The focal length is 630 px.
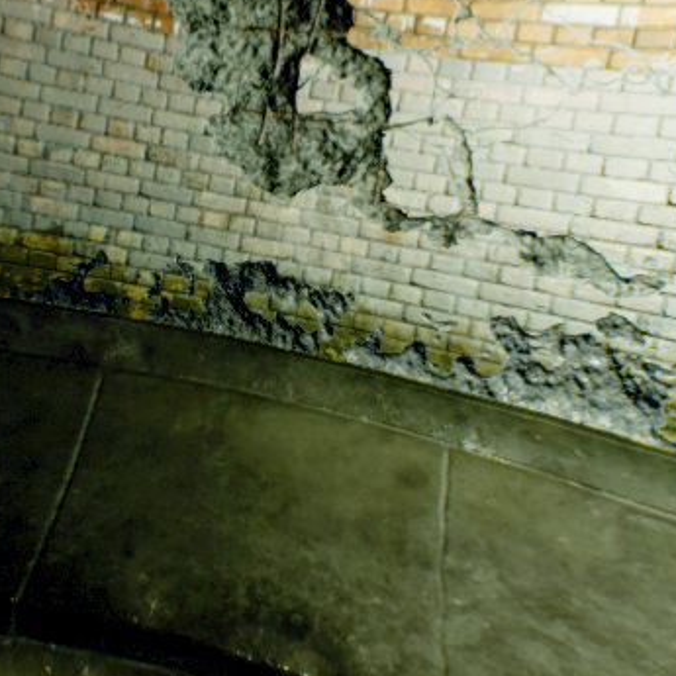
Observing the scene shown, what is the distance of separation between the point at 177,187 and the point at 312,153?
2.36 ft

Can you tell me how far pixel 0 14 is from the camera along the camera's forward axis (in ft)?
8.71

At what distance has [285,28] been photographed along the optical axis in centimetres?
302

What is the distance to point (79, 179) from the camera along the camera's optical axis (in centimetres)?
298

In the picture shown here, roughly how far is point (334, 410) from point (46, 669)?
1.76 metres

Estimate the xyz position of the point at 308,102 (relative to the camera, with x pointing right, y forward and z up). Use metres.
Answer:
(-0.16, 3.10, 1.20)

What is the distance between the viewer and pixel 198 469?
2.71 m

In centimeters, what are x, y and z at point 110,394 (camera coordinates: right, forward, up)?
(-110, 291, -27)

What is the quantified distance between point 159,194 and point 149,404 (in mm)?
1076

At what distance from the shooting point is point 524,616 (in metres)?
2.41

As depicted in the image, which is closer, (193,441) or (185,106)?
(193,441)

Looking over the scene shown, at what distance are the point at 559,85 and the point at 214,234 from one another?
1.76 meters

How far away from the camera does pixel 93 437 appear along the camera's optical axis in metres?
2.68

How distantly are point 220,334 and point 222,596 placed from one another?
1495mm

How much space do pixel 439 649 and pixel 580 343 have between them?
152 cm

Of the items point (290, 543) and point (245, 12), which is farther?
point (245, 12)

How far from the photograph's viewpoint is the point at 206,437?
9.45 feet

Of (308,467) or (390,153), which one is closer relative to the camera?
(308,467)

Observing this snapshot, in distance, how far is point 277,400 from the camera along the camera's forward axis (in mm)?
3196

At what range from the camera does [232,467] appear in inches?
109

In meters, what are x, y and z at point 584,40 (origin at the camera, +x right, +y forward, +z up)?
(1.07, 2.90, 1.34)
